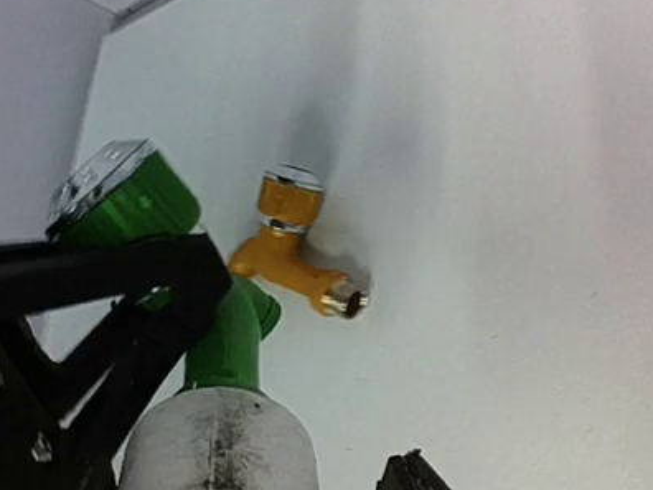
<question>How much farther away does the spot at pixel x=297, y=358 sit than the spot at pixel x=480, y=223? Tell me briefly.</question>
<answer>Roughly 0.054 m.</answer>
<question>How far into the scene is the spot at pixel x=551, y=248, counting from the camera? Tell me briefly.</question>
<answer>About 0.269 m from the camera.</answer>
<question>Which of the spot at pixel x=42, y=86 and the spot at pixel x=333, y=45 is at the greater distance from the camera? Tell me briefly.</question>
<answer>The more distant is the spot at pixel x=42, y=86.</answer>
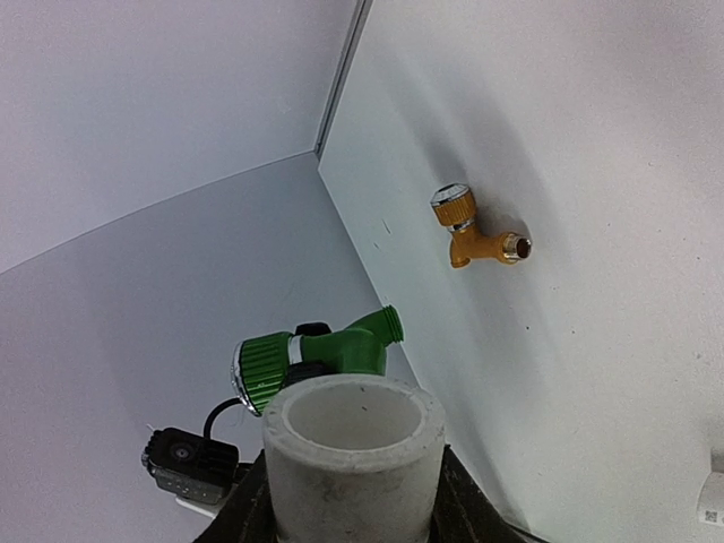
<question>How much farther away does the spot at pixel x=136, y=223 sit than the spot at pixel x=118, y=85? Tell me briefly.</question>
<answer>Roughly 0.274 m.</answer>
<question>How far into the scene is the spot at pixel x=316, y=251, counting from the camera? Tell me briefly.</question>
<answer>About 0.702 m from the camera.</answer>
<question>Which of the spot at pixel x=195, y=148 and the spot at pixel x=411, y=446 is at the greater distance from the camera? Tell me briefly.</question>
<answer>The more distant is the spot at pixel x=195, y=148.</answer>
